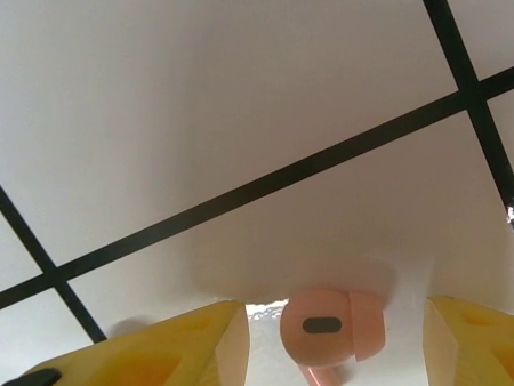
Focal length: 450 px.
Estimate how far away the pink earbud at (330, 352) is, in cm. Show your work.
Real size ≈ 1.9 cm
Endpoints: (287, 352), (377, 352)
Size in the image = 377 - 287 = 90 px
Depth = focal length * real size / size in the image = 450 * 1.9 / 90 = 9.5 cm
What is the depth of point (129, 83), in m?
0.089
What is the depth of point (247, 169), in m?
0.092
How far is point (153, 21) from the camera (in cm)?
8.5
